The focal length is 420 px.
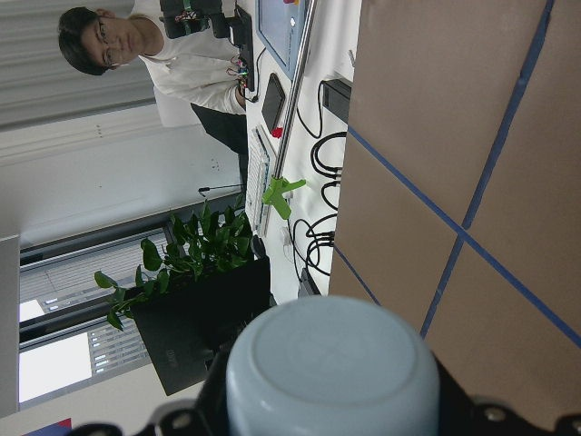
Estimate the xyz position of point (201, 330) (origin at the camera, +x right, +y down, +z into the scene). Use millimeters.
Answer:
(-217, 269, 1014)

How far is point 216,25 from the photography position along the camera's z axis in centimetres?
104.7

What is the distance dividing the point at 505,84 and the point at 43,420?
2.749 metres

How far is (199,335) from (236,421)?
37.63 inches

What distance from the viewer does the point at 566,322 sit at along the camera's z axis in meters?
0.357

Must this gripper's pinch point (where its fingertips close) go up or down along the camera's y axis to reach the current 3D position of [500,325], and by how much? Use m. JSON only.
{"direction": "down", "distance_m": 0.052}

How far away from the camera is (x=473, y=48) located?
368mm

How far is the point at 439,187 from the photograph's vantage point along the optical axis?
45.9cm

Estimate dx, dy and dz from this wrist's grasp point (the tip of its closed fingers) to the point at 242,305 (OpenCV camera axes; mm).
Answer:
(-132, 154, 861)

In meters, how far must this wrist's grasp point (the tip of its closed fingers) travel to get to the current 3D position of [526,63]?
0.297

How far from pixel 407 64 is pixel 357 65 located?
9.7 centimetres

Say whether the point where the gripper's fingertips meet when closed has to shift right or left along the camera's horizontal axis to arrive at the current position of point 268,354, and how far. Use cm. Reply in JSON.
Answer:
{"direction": "left", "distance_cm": 1.9}

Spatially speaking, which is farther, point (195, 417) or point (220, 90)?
point (220, 90)

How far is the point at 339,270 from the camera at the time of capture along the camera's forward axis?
76.8 cm

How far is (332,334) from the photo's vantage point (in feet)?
0.462

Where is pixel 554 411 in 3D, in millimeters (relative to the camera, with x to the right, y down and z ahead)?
(248, 184, 397)

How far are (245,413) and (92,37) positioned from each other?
1.412 metres

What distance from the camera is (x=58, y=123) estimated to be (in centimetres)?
316.4

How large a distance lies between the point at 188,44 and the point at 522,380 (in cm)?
137.3

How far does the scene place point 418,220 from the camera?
510mm

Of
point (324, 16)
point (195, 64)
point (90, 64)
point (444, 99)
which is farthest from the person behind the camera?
point (195, 64)

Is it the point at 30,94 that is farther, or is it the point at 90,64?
the point at 30,94

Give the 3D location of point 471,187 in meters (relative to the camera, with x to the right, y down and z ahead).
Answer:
(0.176, -0.030, 0.415)

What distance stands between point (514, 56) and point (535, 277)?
0.622 feet

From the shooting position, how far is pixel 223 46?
1.459 m

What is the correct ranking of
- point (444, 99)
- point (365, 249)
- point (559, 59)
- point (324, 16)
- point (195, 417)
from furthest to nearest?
point (324, 16) > point (365, 249) > point (444, 99) > point (559, 59) > point (195, 417)

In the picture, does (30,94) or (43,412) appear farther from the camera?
(30,94)
